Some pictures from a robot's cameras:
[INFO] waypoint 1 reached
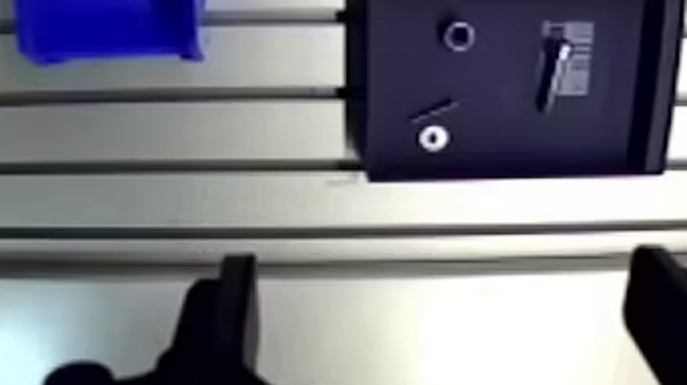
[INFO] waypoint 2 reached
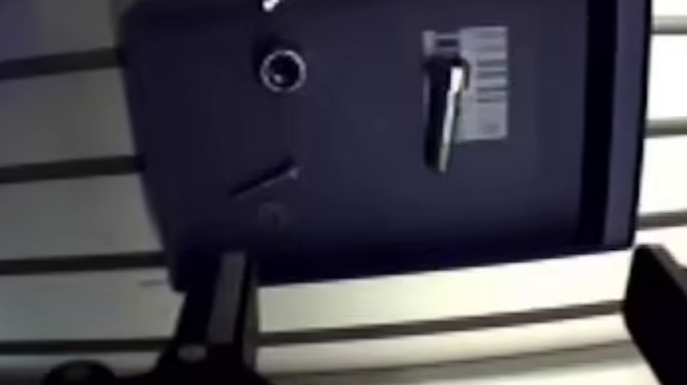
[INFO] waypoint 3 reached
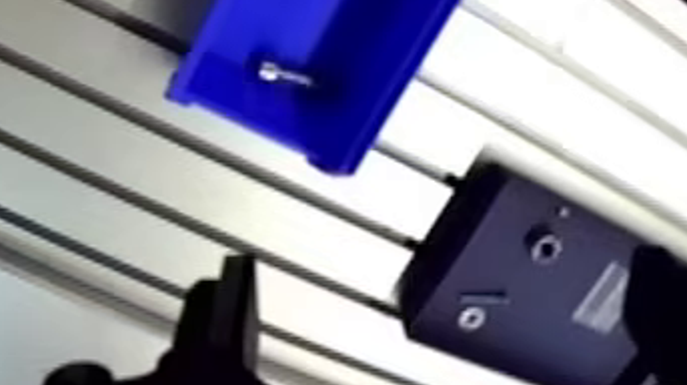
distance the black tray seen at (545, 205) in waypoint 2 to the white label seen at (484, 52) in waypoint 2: 80 mm
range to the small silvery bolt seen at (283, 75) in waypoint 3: 424 mm
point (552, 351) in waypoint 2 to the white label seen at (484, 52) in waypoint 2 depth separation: 82 mm
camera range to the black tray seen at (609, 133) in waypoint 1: 512 mm
